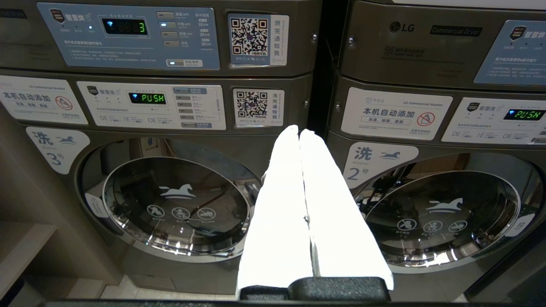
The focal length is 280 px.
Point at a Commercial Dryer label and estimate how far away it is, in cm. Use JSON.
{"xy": [387, 114], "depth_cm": 55.8}
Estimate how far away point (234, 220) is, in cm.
84.0
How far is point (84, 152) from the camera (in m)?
0.672
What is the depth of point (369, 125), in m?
0.580
